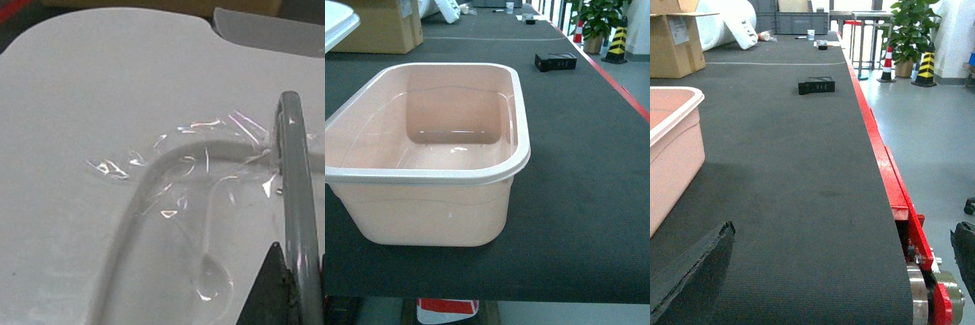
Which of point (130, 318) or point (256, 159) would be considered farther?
point (256, 159)

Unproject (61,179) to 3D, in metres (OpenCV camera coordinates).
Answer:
(-0.031, 0.005, 0.175)

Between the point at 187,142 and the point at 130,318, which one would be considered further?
the point at 187,142

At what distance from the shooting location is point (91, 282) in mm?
144

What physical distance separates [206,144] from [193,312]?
0.215 ft

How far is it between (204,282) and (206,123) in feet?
0.219

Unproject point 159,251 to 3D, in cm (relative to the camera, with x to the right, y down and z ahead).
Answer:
(0.0, 2.5, 15.1)

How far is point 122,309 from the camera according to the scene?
13.8 centimetres

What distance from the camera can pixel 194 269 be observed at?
0.146 metres

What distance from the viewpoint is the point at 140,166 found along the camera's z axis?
0.178 metres

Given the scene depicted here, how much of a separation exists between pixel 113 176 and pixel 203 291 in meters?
0.052

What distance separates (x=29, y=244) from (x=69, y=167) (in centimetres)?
3.2

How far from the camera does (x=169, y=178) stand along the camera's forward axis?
0.174m

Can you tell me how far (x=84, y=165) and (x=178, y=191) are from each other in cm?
3.3

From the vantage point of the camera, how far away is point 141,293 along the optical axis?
14.1 cm

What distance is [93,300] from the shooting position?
0.139m

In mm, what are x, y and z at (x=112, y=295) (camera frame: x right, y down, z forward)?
(-12, 34, 141)

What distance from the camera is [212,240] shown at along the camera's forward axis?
15.3 centimetres

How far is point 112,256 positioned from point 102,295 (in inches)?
0.48

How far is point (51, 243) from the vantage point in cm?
15.6
